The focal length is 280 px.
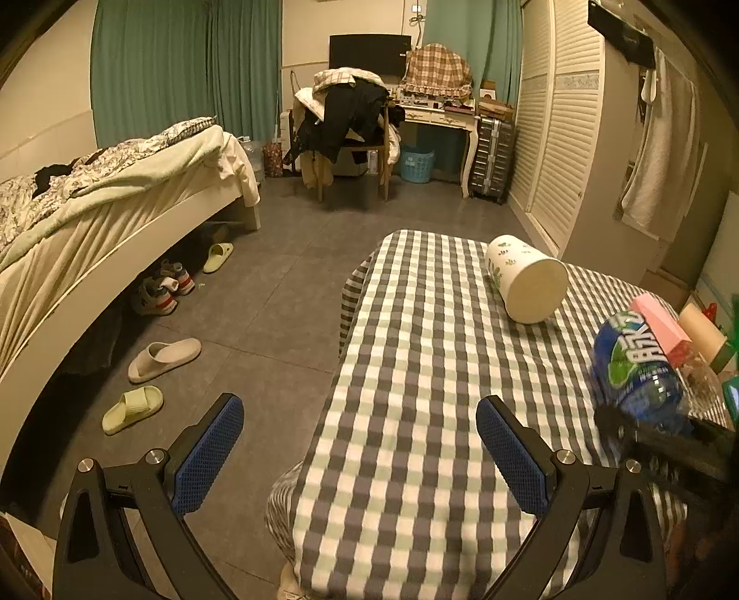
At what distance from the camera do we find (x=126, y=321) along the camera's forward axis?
93.9 centimetres

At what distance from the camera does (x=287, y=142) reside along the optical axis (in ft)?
7.233

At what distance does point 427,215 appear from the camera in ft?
5.719

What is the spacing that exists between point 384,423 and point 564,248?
4.606 ft

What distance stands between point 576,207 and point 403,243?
1.199 metres

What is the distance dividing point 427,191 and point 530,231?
900 mm

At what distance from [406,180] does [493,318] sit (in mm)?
2423

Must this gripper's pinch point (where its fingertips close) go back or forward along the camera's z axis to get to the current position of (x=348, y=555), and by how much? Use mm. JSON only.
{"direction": "back", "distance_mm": 20}

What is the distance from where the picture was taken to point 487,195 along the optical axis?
203.9cm

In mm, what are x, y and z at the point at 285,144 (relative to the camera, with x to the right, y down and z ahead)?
(-685, -1606, 2250)

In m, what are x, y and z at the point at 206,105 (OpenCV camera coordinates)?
(-1.773, -2.450, 2.258)

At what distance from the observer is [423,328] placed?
0.770 feet

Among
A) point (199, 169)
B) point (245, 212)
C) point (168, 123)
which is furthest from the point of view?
point (168, 123)

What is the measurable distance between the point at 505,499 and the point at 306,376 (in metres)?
0.725

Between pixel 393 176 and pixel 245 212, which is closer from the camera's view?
pixel 245 212

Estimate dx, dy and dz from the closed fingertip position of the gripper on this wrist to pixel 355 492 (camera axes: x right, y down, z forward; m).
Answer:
(-0.002, 0.065, 0.008)

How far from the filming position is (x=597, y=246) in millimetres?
994

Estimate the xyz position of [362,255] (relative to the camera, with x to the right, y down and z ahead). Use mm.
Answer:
(18, -288, 1325)

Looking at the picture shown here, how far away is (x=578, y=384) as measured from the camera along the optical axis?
0.190 metres

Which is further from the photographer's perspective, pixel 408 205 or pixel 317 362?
pixel 408 205

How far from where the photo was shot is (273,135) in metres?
2.573

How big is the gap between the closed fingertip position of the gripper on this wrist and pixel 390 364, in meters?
0.079

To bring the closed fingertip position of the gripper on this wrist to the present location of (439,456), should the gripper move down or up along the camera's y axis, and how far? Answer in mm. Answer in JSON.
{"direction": "down", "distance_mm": 51}

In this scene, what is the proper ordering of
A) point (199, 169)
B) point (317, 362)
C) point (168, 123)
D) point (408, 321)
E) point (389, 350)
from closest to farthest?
point (389, 350) < point (408, 321) < point (317, 362) < point (199, 169) < point (168, 123)

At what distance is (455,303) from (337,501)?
20.2cm

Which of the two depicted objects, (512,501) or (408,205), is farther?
(408,205)

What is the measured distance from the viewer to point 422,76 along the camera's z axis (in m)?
1.701
